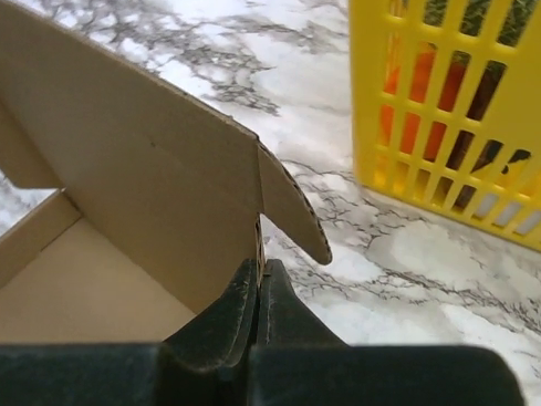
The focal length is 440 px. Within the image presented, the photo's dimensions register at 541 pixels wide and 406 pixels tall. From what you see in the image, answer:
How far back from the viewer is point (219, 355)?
7.2 cm

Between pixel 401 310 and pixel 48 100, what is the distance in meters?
0.241

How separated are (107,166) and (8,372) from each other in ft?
0.598

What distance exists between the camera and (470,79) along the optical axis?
19.4cm

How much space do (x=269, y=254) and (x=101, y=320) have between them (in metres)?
0.121

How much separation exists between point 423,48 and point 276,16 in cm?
28.0

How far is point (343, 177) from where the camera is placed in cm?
34.5

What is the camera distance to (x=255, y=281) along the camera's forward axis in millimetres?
122

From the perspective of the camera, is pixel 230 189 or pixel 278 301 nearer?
pixel 278 301

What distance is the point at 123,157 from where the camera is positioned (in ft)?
0.601

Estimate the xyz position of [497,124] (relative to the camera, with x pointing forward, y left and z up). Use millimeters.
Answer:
(210, -111, 38)

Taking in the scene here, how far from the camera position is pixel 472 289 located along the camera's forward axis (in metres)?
0.295

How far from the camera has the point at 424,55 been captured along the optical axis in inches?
7.88

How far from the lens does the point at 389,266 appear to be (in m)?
0.307

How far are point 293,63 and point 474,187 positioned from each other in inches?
8.33

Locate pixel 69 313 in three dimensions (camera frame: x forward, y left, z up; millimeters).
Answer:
(285, 132, -73)

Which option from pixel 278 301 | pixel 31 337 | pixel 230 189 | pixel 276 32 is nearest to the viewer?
pixel 278 301

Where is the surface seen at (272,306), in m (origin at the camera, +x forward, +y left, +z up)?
(0.100, -0.001, -0.024)

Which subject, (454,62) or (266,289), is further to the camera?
(454,62)

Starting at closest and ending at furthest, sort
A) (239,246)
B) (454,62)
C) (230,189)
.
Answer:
(230,189) → (239,246) → (454,62)

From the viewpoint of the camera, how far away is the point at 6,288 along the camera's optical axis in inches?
11.48

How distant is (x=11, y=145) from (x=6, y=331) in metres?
0.120

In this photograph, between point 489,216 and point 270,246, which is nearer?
point 489,216
